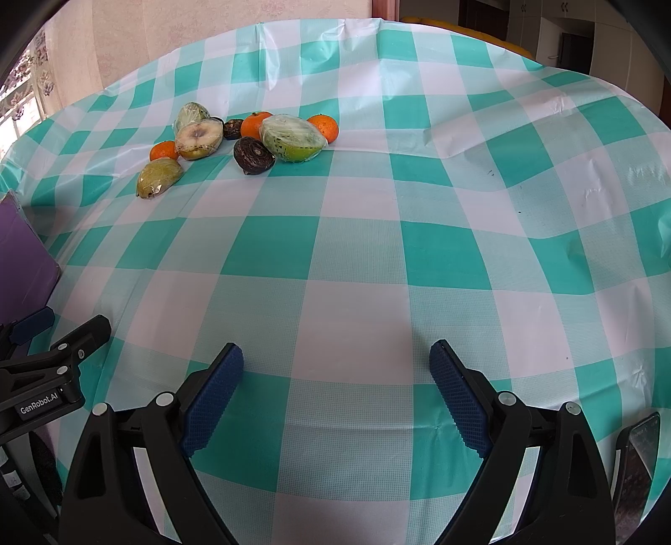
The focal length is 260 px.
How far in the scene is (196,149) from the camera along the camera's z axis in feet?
0.770

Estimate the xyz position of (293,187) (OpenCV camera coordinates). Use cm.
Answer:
(-3.7, -7.6, 20.5)

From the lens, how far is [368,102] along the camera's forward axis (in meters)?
0.273

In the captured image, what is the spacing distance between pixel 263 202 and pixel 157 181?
13.6 cm

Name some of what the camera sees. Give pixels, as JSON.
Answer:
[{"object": "phone", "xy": [637, 465]}]

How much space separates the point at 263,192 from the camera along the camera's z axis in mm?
202

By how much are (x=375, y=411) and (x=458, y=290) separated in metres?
0.084

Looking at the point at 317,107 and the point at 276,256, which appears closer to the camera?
the point at 276,256

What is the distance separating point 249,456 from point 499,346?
13.6 cm

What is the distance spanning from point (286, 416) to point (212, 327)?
6.3cm

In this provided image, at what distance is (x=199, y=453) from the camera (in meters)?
0.087

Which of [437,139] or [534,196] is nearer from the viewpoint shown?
[534,196]

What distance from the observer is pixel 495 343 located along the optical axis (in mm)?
119

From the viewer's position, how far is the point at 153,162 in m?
0.210

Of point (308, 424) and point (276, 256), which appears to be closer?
point (308, 424)

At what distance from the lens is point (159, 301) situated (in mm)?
138

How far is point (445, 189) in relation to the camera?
0.668 feet

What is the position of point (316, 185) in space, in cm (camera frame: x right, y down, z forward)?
(-1.7, -7.7, 20.5)
